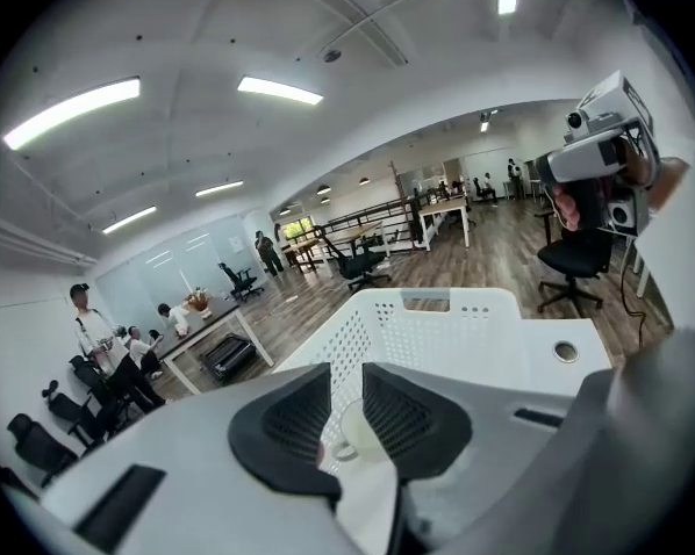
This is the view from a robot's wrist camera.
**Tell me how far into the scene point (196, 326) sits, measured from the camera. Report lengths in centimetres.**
123.1 cm

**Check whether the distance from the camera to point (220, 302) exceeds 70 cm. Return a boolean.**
true

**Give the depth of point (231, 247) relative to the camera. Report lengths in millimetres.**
4471 mm

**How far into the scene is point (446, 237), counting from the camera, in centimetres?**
347.1 cm

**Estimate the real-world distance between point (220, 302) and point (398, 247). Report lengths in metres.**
3.270 m

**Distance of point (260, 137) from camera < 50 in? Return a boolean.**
false

